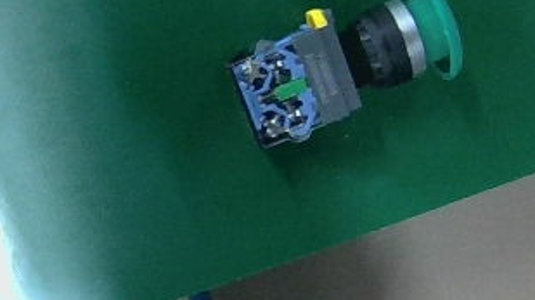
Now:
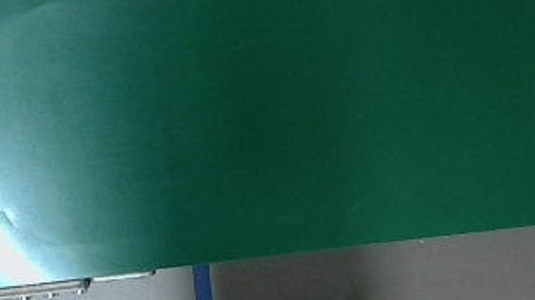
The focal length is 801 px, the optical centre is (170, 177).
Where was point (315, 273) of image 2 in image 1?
[328, 256]
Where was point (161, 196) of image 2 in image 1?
[116, 229]
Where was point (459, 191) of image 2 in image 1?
[483, 137]
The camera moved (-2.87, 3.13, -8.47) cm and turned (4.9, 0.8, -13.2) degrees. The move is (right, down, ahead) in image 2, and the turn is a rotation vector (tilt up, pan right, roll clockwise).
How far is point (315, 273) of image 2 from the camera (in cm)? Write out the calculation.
In image 1: (328, 256)
Lens distortion: small
Corrected for the turn = (328, 256) rotated by (-4.9, -0.8, 13.2) degrees = (288, 358)
Shift in y = 358 − 273 = 85 px
Pixels from centre = 358 − 177 = 181 px
Depth = (focal length × move down − pixels from centre × move ahead) ÷ shift = (801 × 3.13 − 181 × (-8.47)) ÷ 85 = (2507.13 − (-1533.07)) ÷ 85 = 4040.2 ÷ 85 = 47.5 cm
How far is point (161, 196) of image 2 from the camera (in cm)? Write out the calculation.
In image 1: (116, 229)
Lens distortion: small
Corrected for the turn = (116, 229) rotated by (-4.9, -0.8, 13.2) degrees = (86, 283)
Shift in y = 283 − 196 = 87 px
Pixels from centre = 283 − 177 = 106 px
Depth = (focal length × move down − pixels from centre × move ahead) ÷ shift = (801 × 3.13 − 106 × (-8.47)) ÷ 87 = (2507.13 − (-897.82)) ÷ 87 = 3404.95 ÷ 87 = 39.1 cm
